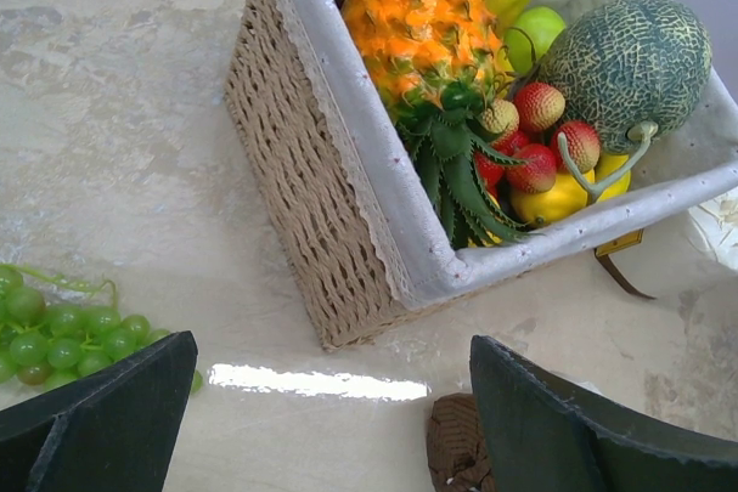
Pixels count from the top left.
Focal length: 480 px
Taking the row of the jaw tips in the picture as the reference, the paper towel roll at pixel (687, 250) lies above it.
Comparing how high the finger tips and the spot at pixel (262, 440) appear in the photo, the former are higher.
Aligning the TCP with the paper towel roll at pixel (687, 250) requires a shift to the right.
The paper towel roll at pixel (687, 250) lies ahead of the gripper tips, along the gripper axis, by 225 millimetres.
